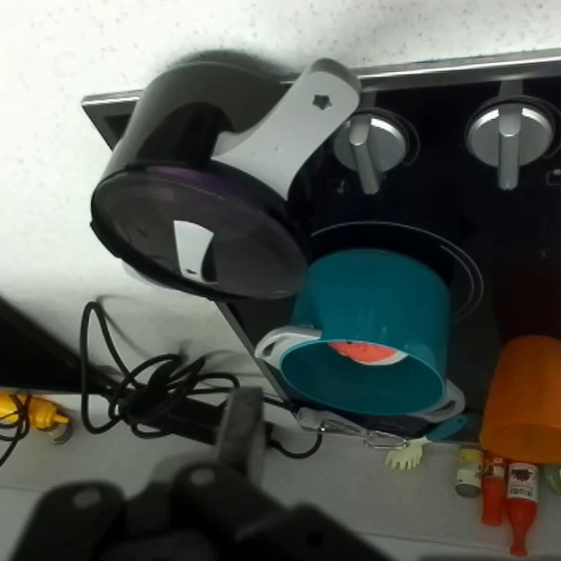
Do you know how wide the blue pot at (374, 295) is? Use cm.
About 11.0 centimetres across.
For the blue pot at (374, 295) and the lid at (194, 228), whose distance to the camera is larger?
The farther one is the blue pot.
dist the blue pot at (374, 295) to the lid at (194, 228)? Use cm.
It comes to 14.9 centimetres.
